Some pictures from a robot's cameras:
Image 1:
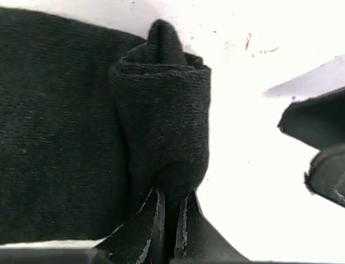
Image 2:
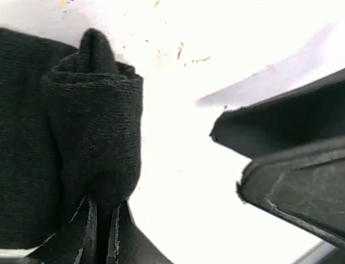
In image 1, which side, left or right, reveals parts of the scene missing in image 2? left
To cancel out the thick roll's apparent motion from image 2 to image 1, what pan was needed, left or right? right
